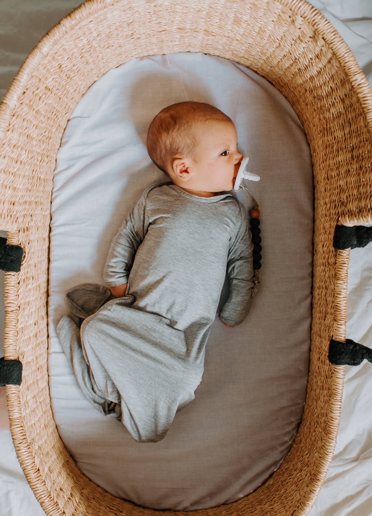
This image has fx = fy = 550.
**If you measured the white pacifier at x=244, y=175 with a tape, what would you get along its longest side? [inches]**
1.7

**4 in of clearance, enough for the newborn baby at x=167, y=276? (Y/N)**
N

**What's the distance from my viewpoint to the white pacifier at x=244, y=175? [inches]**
26.7

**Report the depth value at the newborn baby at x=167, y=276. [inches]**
26.9

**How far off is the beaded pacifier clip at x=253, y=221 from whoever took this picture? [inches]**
29.0

